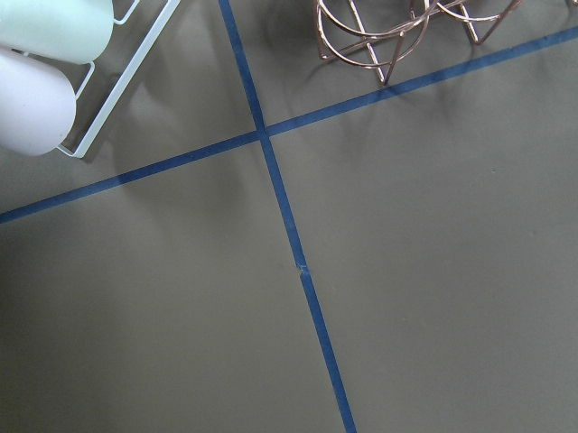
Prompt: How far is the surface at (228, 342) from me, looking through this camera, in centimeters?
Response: Roughly 40 centimeters.

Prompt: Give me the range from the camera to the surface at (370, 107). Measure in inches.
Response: Roughly 15 inches.

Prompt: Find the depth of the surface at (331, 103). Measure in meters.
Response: Roughly 0.39 meters.

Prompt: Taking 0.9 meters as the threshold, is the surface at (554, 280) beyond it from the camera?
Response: No.

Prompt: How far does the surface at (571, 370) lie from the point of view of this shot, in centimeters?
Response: Roughly 37 centimeters.

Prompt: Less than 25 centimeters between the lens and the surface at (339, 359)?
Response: No.

